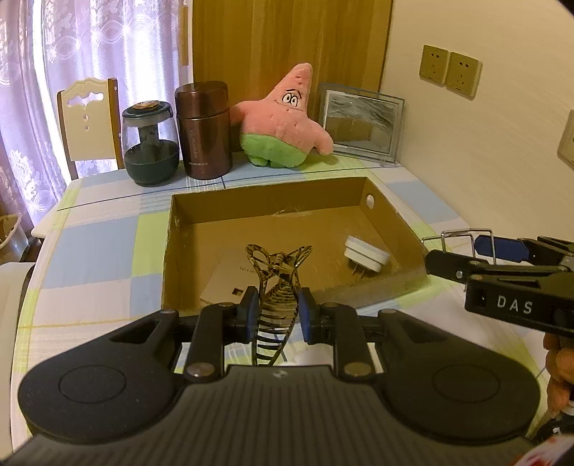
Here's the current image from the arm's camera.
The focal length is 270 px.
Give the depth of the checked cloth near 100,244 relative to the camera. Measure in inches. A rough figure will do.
15 in
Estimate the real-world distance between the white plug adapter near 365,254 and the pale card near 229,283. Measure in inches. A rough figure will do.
7 in
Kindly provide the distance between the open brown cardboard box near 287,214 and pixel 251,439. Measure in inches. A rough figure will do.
17 in
